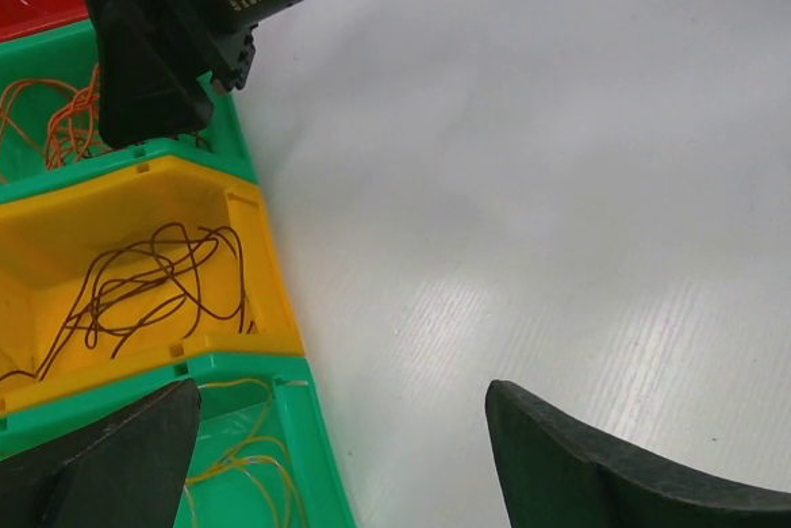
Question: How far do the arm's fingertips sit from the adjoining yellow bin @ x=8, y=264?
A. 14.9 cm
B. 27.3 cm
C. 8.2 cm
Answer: B.

